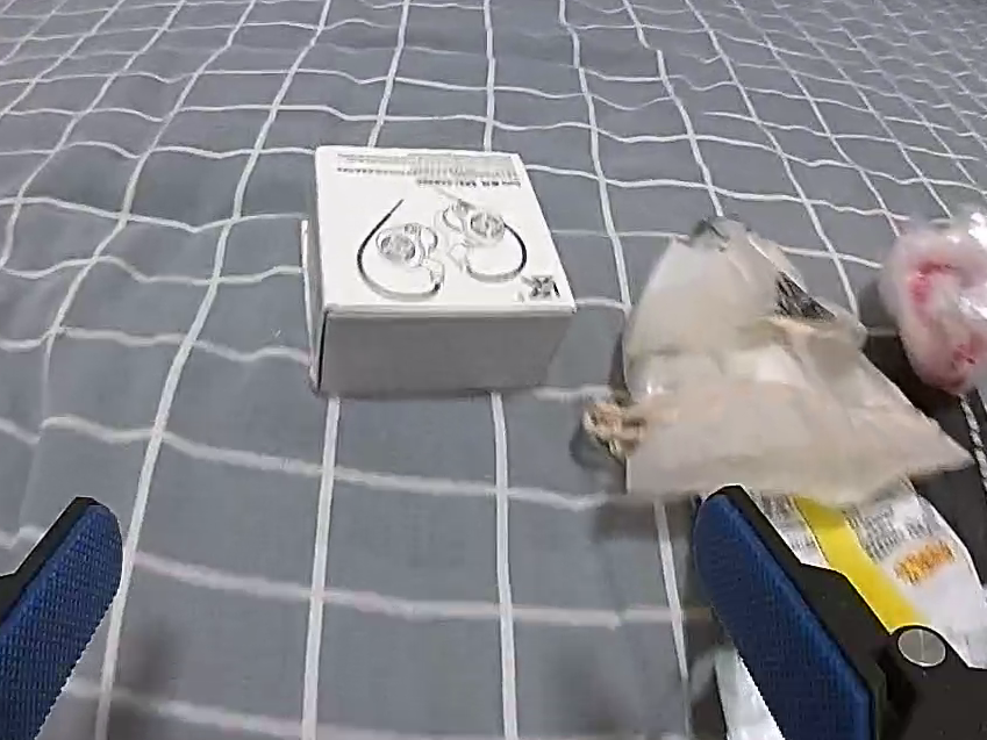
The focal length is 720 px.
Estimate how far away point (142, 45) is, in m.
0.381
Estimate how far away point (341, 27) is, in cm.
39.5
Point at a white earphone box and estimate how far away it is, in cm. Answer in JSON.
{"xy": [440, 285], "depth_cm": 19.4}
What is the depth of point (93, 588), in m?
0.099
